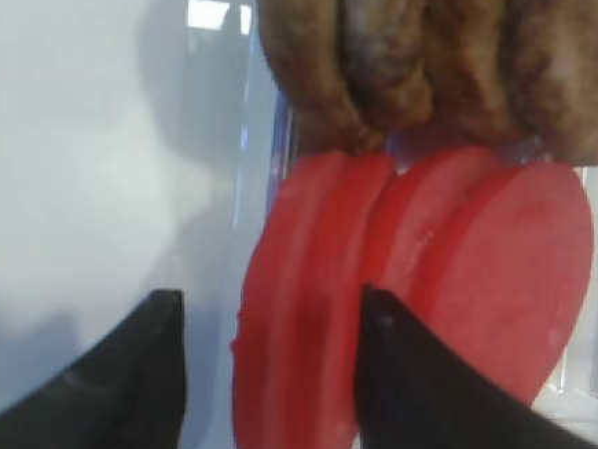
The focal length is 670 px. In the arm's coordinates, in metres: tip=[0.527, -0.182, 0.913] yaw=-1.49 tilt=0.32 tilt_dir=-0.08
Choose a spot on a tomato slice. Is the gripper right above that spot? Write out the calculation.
Tomato slice: pixel (299, 321)
Spot straight below the gripper: (270, 328)
Error right in the image ≈ 0.006 m
Error up in the image ≈ 0.001 m
Image right, in the arm's axes = (cos(yaw), sin(yaw)) = (cos(-1.49), sin(-1.49)) = (0.081, -0.997)
Image up, in the arm's axes = (-sin(yaw), cos(yaw)) = (0.997, 0.081)
Move = error right × image right + error up × image up = 0.006 × (0.081, -0.997) + 0.001 × (0.997, 0.081) = (0.001, -0.006) m
Target = tip + move = (0.527, -0.182) + (0.001, -0.006) = (0.528, -0.188) m
Distance to move = √(0.001² + (-0.006)²) = 0.006 m
Lined up (within 0.02 m)? 0.006 < 0.02, so yes
